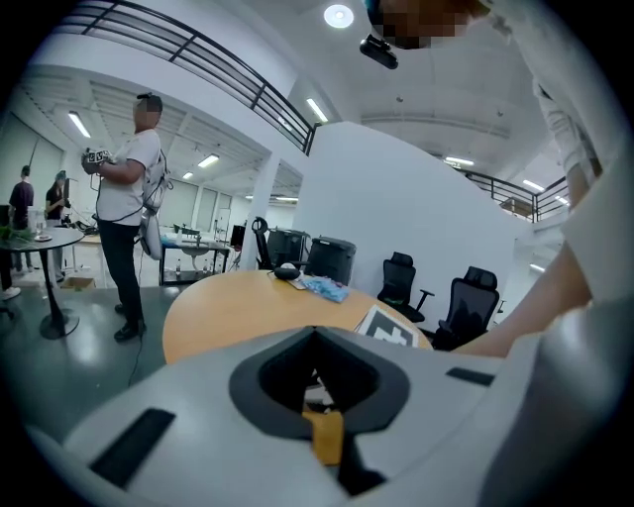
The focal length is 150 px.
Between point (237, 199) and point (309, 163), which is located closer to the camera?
point (309, 163)

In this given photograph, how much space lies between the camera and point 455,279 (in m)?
1.13

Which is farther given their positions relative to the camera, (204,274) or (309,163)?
(309,163)

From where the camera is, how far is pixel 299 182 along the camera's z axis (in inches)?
158.21

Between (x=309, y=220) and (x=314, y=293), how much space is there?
2.31m

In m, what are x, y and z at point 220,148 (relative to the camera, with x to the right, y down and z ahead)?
(-2.061, -2.283, 2.483)

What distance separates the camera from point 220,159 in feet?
9.97

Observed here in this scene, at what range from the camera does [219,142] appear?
2238mm

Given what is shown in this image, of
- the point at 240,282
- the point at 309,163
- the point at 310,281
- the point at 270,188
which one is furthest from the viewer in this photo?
the point at 309,163

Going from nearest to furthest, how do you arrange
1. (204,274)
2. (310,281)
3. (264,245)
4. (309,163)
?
(310,281) → (264,245) → (204,274) → (309,163)

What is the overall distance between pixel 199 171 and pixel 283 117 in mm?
3421

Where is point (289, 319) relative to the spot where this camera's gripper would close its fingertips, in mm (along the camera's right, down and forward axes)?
(-97, 166, 362)

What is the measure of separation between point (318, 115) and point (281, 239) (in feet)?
13.86

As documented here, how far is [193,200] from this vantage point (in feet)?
14.82

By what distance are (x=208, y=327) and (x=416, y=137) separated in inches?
249.33

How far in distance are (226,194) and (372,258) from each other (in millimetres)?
5670

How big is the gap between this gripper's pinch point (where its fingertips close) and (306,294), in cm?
62.8

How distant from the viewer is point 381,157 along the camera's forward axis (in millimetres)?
2264

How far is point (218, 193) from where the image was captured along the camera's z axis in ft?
15.65

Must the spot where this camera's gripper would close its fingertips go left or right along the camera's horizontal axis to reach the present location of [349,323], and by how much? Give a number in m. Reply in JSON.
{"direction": "right", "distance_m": 0.117}

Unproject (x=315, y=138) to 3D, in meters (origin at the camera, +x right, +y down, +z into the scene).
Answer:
(-0.021, -2.737, 3.005)

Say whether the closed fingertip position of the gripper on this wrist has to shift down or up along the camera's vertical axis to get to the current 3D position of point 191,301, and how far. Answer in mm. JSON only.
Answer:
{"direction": "down", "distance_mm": 102}

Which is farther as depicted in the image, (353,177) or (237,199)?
(237,199)

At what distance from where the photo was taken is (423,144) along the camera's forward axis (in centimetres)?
360.5

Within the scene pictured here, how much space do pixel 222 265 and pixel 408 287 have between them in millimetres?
2825

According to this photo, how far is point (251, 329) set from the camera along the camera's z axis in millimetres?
370

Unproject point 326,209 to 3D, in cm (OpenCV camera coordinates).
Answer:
(18.7, -83.6, 272.6)
